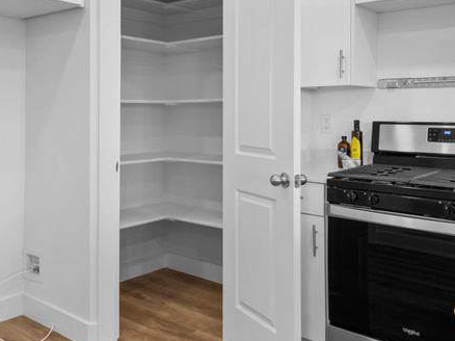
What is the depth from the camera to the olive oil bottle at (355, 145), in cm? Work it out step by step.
Edges: (359, 120), (359, 163)
Physical size across the line of sight ≈ 24.4 cm
Size in the image = 163 - 120 = 43 px
Focal length ≈ 520 px
Depth = focal length · physical size / size in the image = 520 · 24.4 / 43 = 295.1 cm
